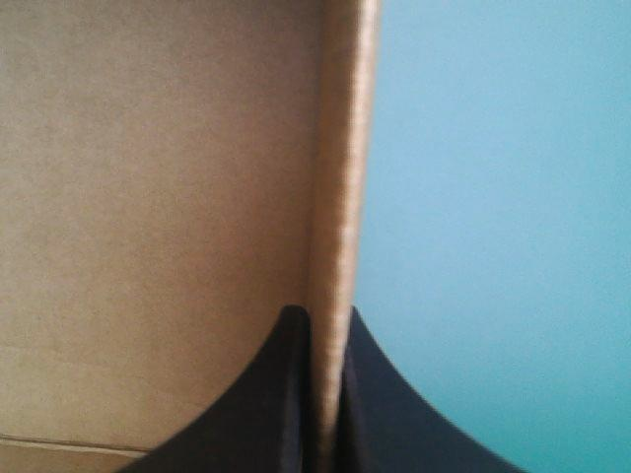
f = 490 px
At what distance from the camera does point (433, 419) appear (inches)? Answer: 2.9 in
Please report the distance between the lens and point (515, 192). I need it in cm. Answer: 25.5 cm
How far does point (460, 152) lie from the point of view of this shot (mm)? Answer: 249 mm
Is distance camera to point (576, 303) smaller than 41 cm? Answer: yes
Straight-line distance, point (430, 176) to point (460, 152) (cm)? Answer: 2.1 cm
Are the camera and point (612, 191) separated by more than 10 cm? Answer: yes
